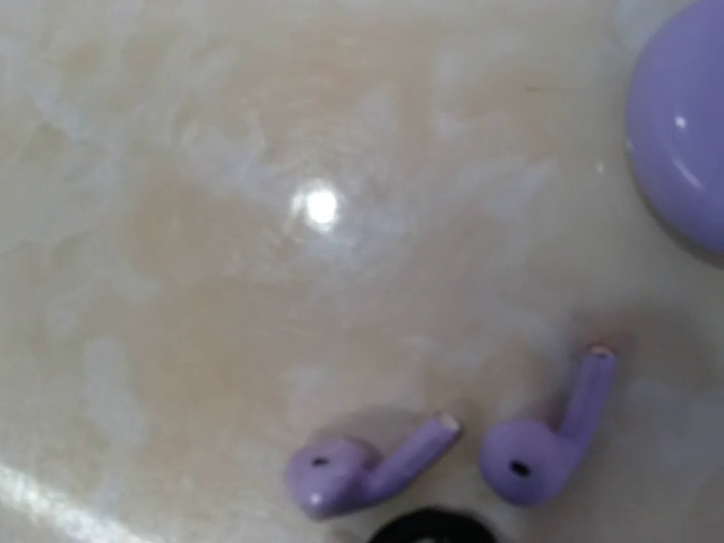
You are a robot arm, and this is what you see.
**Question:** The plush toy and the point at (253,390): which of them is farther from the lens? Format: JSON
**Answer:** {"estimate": null}

